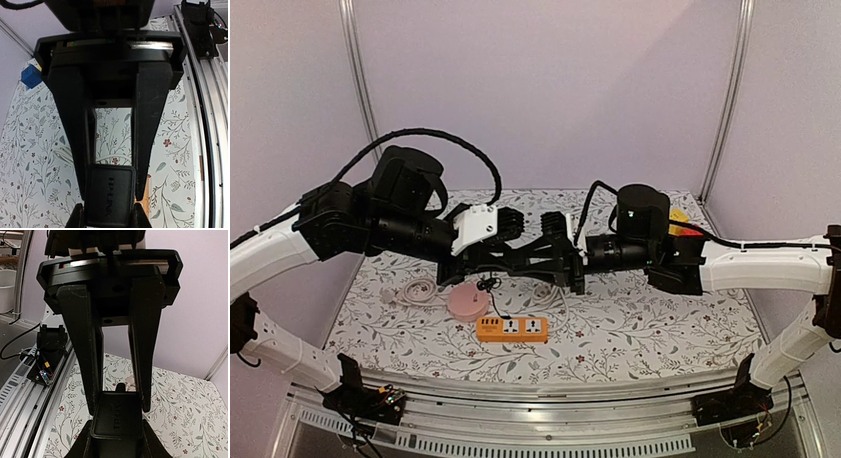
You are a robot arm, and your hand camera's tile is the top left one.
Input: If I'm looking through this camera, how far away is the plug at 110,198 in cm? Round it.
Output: 9 centimetres.
